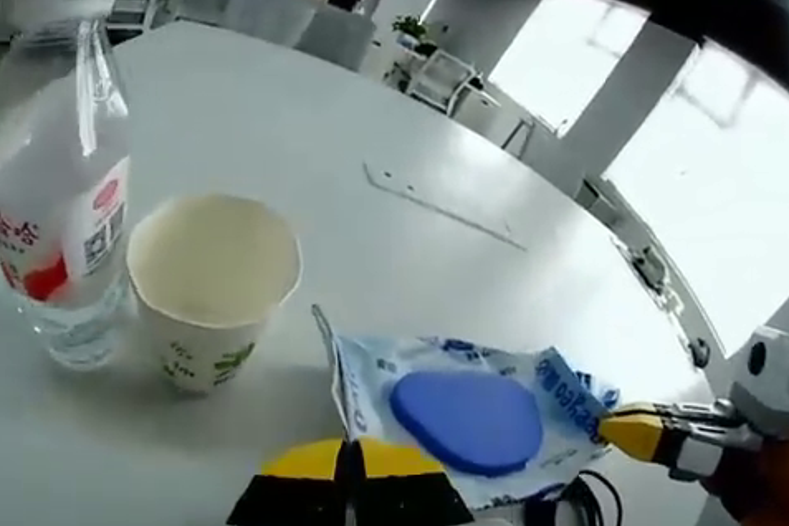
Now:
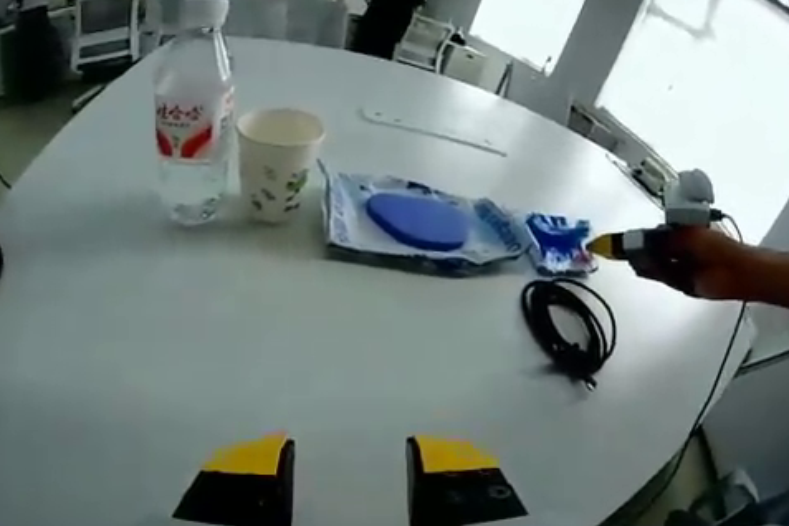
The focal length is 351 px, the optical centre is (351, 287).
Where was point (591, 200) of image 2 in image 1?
[603, 313]
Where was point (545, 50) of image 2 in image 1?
[562, 113]
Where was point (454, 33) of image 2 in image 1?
[473, 77]
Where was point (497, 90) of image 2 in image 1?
[506, 144]
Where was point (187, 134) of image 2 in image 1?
[27, 264]
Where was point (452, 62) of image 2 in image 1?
[465, 105]
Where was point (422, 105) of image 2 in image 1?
[439, 168]
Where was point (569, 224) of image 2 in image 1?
[596, 388]
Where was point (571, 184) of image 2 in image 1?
[586, 290]
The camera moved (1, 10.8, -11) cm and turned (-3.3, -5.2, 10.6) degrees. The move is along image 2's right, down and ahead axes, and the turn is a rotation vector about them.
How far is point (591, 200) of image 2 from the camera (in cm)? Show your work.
Match in image 1: (603, 313)
Lens distortion: too large to triangulate
Depth by eye ≈ 58.6 cm
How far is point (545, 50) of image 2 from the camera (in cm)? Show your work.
Match in image 1: (562, 113)
Lens distortion: too large to triangulate
Depth by eye ≈ 252.9 cm
